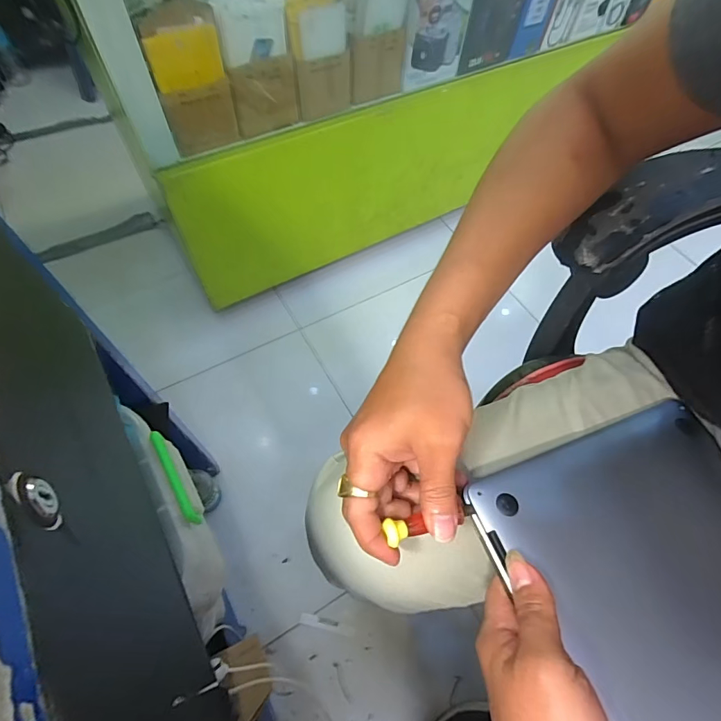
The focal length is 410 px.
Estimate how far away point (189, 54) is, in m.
0.608
